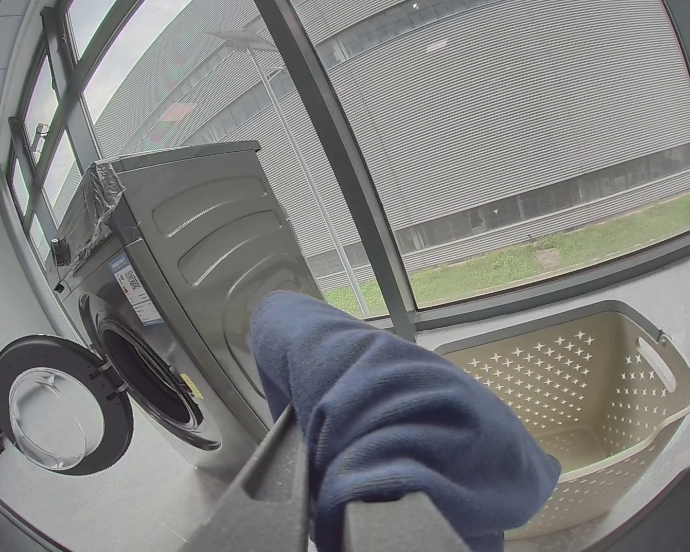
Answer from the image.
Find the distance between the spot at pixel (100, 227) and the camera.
Approximately 257 millimeters.
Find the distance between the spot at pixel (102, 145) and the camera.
Approximately 1168 millimeters.
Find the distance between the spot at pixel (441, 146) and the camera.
Approximately 820 millimeters.
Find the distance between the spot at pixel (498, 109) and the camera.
Approximately 715 millimeters.
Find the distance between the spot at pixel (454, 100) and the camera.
Approximately 738 millimeters.
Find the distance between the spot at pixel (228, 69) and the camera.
Approximately 823 millimeters.
